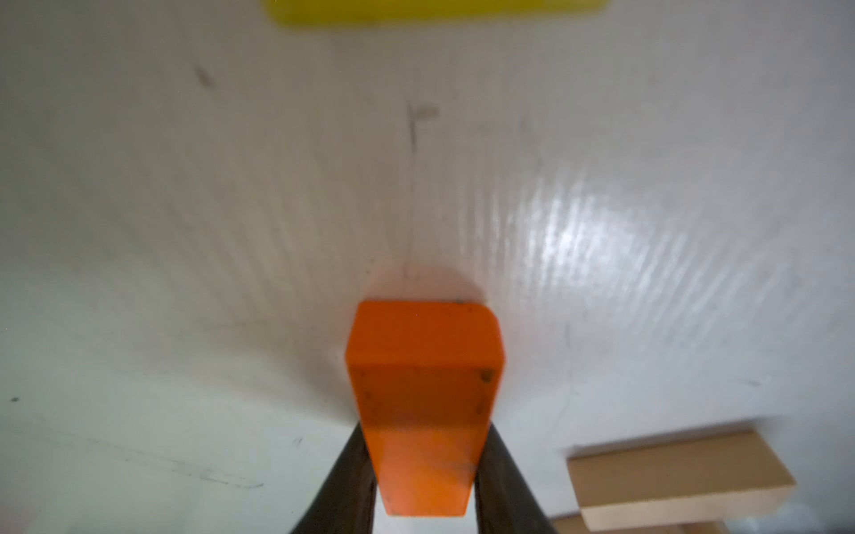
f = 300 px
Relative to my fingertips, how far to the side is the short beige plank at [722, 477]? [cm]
9.1 centimeters to the right.
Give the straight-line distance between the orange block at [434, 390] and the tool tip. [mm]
47 millimeters.
